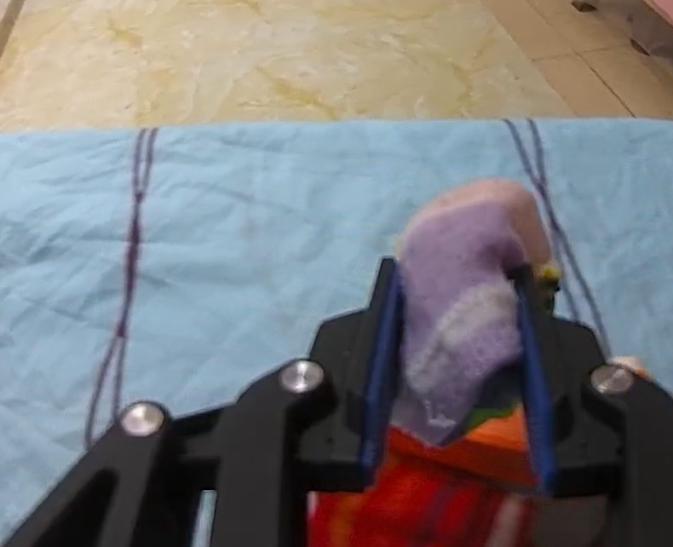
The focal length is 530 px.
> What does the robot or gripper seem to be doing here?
It seems to be picking up or moving a soft fabric item over a cloth-covered surface.
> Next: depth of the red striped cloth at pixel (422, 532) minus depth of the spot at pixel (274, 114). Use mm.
around -1191 mm
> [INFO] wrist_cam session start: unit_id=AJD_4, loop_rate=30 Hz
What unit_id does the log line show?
The unit_id is AJD_4.
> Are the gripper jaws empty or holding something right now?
holding something
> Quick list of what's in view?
gripper, fuzzy fabric item, light blue cloth with dark lines, red and orange fabric, tiled floor
